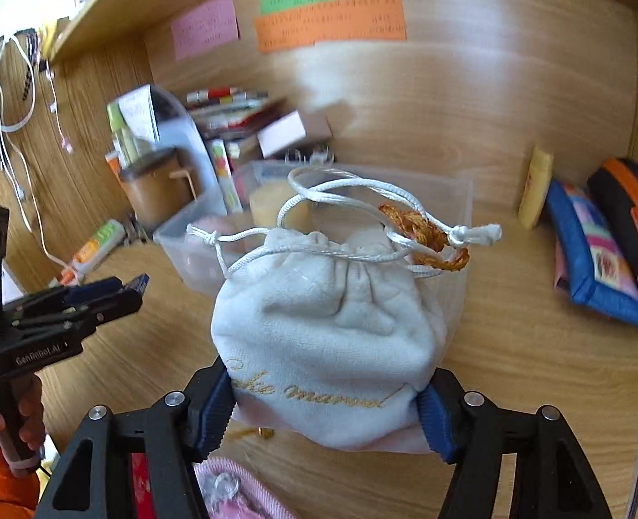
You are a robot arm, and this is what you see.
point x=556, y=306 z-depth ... 19.6 centimeters
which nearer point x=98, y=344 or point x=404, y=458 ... point x=404, y=458
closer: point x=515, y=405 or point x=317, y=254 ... point x=317, y=254
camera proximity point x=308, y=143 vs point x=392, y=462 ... point x=392, y=462
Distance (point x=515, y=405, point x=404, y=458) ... 8.9 centimeters
